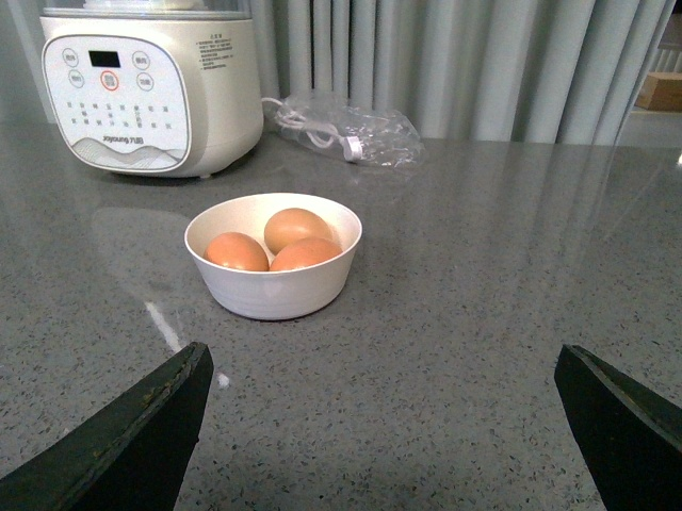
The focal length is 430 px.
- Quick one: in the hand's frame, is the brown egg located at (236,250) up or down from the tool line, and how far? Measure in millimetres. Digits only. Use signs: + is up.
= -61
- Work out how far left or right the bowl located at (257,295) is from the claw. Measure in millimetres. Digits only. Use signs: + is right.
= -59
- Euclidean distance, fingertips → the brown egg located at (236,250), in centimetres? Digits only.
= 19.0
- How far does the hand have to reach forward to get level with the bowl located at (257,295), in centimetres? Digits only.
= 13.4
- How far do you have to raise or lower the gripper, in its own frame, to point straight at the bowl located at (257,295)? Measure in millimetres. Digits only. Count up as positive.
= -76
